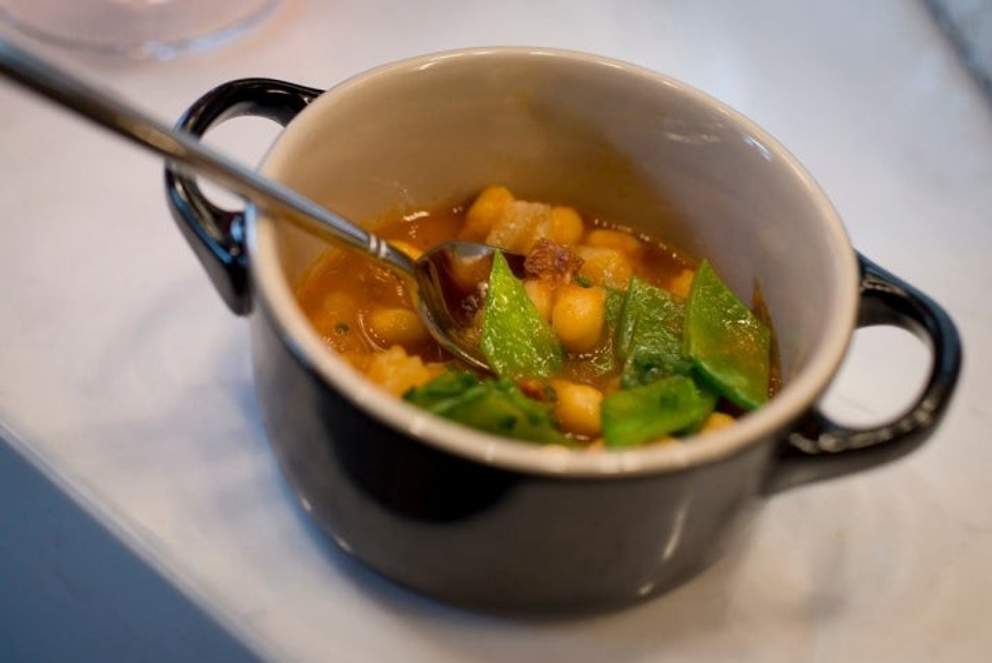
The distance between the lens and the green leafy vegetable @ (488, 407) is 25 cm.
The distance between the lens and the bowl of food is 31 cm.
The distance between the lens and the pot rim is 23 cm.
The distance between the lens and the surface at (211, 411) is 30 cm.
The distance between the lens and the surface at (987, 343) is 35 cm.
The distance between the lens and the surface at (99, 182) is 35 cm.
